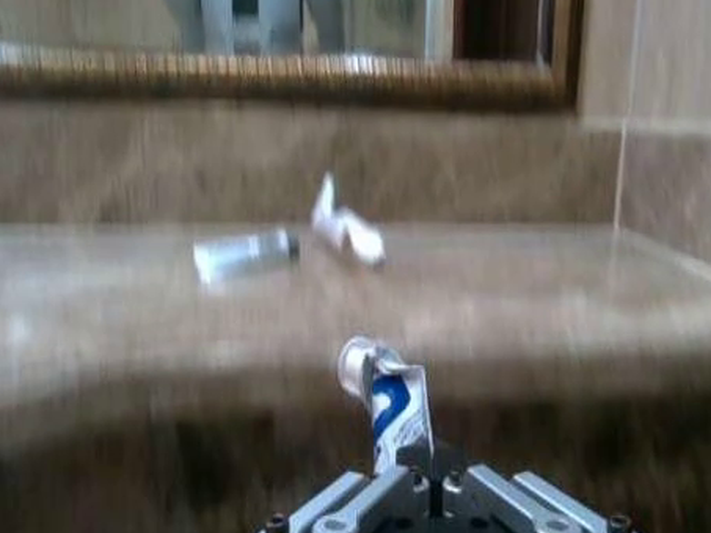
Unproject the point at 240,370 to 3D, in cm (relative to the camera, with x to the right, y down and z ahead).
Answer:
(-8.3, 5.8, 38.2)

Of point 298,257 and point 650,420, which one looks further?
point 298,257

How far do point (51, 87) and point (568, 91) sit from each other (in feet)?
2.324

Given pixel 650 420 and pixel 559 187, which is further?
pixel 559 187

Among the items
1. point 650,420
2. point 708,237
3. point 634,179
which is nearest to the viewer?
point 650,420

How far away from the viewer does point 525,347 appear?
0.395m

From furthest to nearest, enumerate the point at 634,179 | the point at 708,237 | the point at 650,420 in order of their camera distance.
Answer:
the point at 634,179 → the point at 708,237 → the point at 650,420

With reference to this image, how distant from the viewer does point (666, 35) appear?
2.183 ft

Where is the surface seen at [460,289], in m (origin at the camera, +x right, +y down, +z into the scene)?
(0.106, 0.017, 0.507)

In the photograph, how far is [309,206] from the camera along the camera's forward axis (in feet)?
2.465

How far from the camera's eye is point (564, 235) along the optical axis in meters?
0.721

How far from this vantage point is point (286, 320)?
440 millimetres

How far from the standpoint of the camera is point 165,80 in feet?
2.335

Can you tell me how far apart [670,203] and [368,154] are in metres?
0.409

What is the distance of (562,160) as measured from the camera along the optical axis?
75.4cm

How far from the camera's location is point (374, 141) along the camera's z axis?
2.427ft

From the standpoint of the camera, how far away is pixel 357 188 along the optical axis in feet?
2.457

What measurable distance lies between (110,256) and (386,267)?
321 mm

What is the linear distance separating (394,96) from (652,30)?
370 mm

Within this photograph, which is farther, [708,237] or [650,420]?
[708,237]

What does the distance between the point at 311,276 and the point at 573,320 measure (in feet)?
0.871

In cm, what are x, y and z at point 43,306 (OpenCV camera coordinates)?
(-26.7, 2.6, 46.5)

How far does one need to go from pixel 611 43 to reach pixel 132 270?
0.685 m
